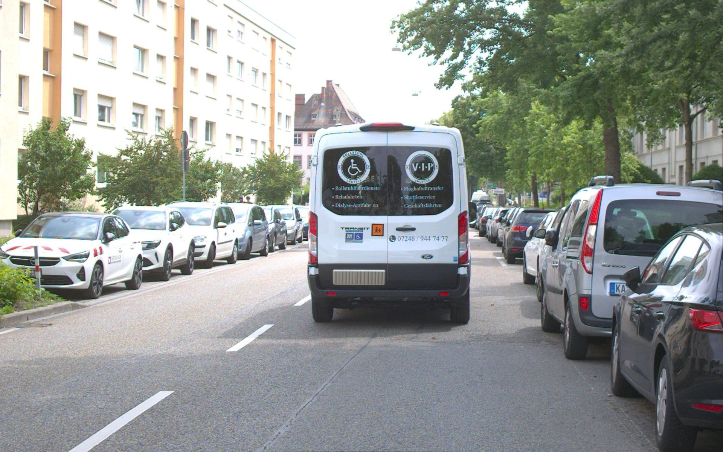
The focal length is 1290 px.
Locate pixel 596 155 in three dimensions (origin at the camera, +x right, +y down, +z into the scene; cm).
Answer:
(1135, -314, 6173)

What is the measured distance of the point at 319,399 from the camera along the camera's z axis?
31.9 feet

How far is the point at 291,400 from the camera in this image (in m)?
9.78

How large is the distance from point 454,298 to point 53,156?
32.9 metres

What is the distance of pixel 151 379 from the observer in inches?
440

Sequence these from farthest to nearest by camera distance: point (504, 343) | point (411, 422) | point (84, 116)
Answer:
point (84, 116)
point (504, 343)
point (411, 422)

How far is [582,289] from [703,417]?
210 inches

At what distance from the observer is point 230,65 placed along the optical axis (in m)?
78.3

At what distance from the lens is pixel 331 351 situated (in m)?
13.1

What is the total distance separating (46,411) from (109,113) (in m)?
48.7

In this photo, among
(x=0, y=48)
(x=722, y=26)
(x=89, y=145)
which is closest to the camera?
(x=722, y=26)

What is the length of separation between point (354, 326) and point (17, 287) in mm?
5627

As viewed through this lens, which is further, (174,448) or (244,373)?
(244,373)

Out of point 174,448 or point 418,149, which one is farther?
point 418,149

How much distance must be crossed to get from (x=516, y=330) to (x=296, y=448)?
321 inches

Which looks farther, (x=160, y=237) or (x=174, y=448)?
(x=160, y=237)

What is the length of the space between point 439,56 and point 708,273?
144ft

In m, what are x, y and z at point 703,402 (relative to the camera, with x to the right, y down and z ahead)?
(1.92, 1.00, 7.18)

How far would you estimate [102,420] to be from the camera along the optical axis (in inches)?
351

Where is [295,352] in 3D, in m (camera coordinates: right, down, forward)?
(-0.64, 1.32, 13.04)

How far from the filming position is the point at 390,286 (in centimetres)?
1499

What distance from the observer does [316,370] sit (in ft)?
38.2

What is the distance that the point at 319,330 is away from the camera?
15443 mm
